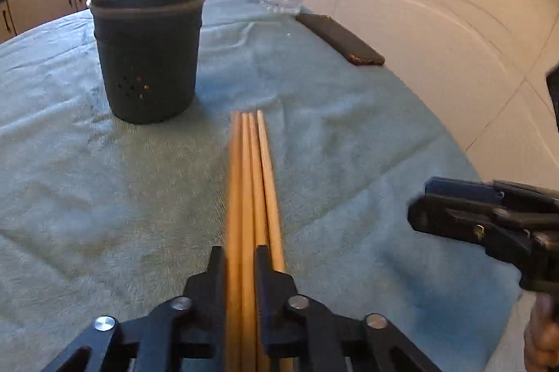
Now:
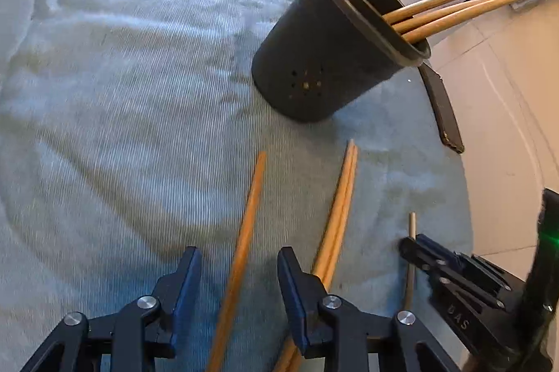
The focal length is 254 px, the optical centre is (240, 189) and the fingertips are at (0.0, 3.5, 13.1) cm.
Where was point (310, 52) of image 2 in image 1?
[115, 63]
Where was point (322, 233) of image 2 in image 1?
[220, 199]
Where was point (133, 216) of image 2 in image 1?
[45, 253]
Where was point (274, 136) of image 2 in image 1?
[142, 143]
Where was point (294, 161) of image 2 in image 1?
[165, 152]
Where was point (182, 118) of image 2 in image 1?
[63, 168]
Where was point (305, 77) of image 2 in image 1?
[127, 82]
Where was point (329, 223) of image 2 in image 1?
[227, 189]
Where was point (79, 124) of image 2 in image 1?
[0, 207]
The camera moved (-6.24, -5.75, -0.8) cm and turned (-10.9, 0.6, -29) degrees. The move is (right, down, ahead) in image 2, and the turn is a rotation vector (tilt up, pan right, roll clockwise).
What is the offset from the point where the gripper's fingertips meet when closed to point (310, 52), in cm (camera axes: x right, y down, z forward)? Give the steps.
Same point in image 1: (115, 63)
Lens distortion: too large to triangulate
Depth ~ 11.9 cm
Right of the camera ~ 3.8 cm
Down from the camera ~ -7.4 cm
From the fingertips = (right, down, depth) - fingertips = (3.8, -7.4, 11.9) - (0.0, 3.5, 13.1) = (3.8, -10.9, -1.2) cm
Would the fingertips close on that exact spot? no
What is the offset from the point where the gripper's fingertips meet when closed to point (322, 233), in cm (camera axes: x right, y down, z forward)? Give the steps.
Same point in image 1: (220, 199)
Lens distortion: small
Without the rotation = (220, 199) rotated by (10.9, -0.6, 29) degrees = (227, 141)
Disparity in x = 227 - 322 = -95 px
Pixels from centre = 227 - 240 = -13 px
Depth = (focal length * move right - pixels from centre * move ahead) / disparity = (254 * (-6.24) - (-13) * (-0.8)) / (-95) = (-1584.96 - 10.4) / (-95) = -1595.36 / (-95) = 16.8 cm
Right of the camera ~ 5.7 cm
Down from the camera ~ 3.1 cm
From the fingertips = (right, down, depth) - fingertips = (5.7, 3.1, 16.8) - (0.0, 3.5, 13.1) = (5.7, -0.4, 3.7) cm
Would the fingertips close on that exact spot? no
